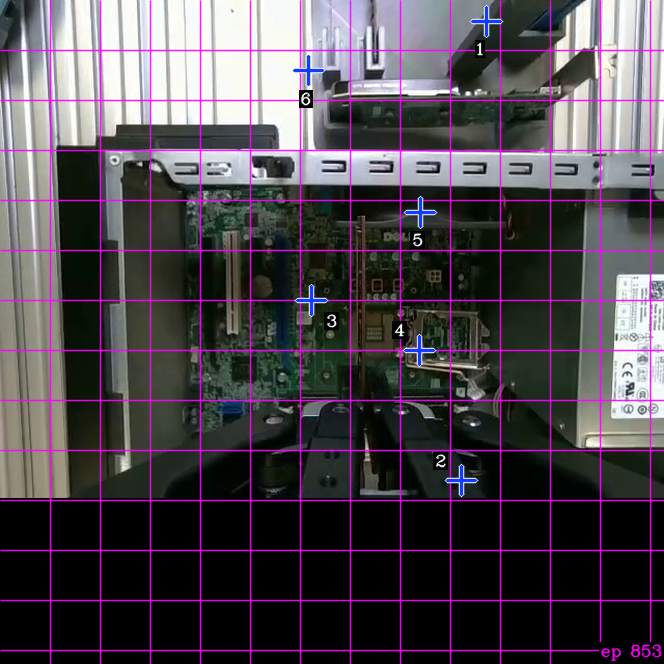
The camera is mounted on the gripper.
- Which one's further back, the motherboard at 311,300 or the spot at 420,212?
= motherboard at 311,300
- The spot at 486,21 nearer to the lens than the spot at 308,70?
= Yes.
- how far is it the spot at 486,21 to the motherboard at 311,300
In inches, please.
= 9.6
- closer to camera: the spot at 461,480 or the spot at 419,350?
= spot at 461,480
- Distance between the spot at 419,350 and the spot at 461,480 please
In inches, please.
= 11.0
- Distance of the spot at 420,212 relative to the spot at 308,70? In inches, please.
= 8.2
